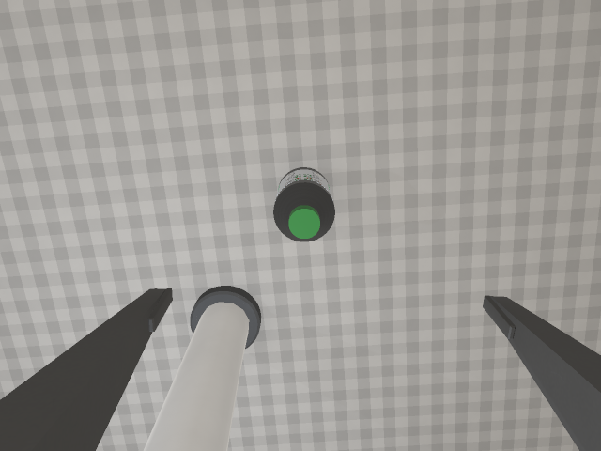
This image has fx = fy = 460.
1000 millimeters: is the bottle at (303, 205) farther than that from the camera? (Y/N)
N
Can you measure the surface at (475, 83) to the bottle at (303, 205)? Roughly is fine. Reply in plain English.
Roughly 252 millimeters.
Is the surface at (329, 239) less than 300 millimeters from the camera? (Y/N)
N
